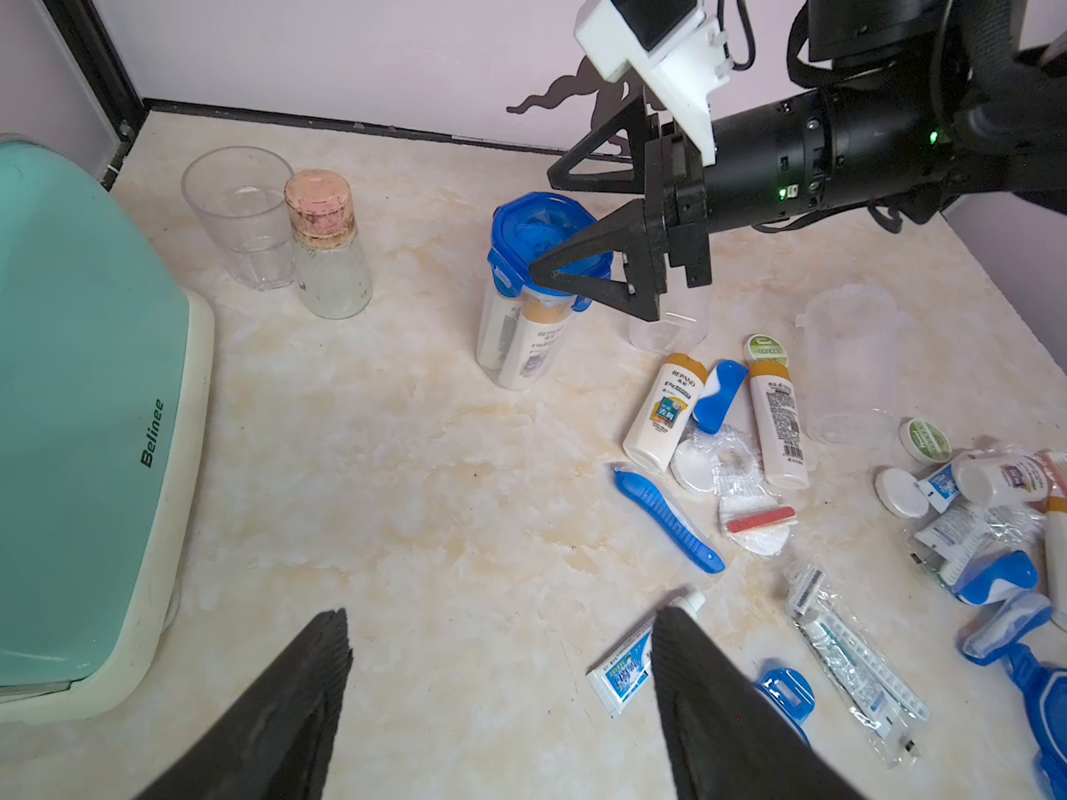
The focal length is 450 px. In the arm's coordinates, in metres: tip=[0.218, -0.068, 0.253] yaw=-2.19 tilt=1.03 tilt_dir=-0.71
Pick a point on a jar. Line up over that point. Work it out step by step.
Jar: pixel (327, 249)
Spot straight below the gripper: (445, 667)
Gap right in the image: about -0.110 m
Gap up in the image: about 0.264 m
Image right, in the arm's axes = (cos(yaw), sin(yaw)) = (cos(-2.19), sin(-2.19)) = (-0.580, -0.814)
Image up, in the arm's axes = (-sin(yaw), cos(yaw)) = (0.814, -0.580)
Move = gap right * image right + gap up * image up = -0.110 * (-0.580, -0.814) + 0.264 * (0.814, -0.580) = (0.279, -0.064) m
New position = tip + move = (0.218, -0.068) + (0.279, -0.064) = (0.497, -0.132) m
Length of the move = sqrt(0.279^2 + (-0.064)^2) = 0.286 m
Already lined up (within 0.02 m)? 0.286 >= 0.02, so no
